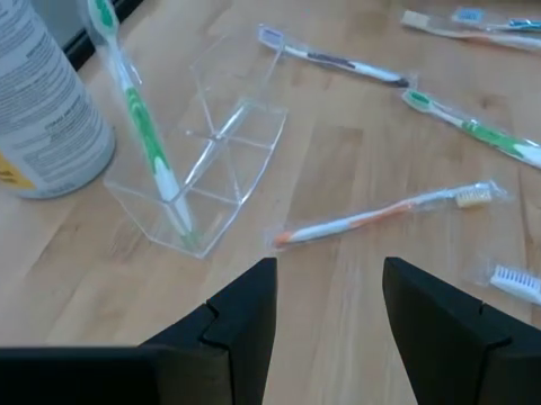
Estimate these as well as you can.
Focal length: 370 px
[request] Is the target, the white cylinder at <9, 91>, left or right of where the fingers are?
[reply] Left!
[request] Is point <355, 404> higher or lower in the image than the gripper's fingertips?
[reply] Lower.
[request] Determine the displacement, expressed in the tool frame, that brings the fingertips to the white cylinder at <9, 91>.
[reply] Left 0.205 m, up 0.045 m, forward 0.160 m.
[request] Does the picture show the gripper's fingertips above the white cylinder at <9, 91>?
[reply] Nope.
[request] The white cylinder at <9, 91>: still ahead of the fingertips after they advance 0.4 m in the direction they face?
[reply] Nope.
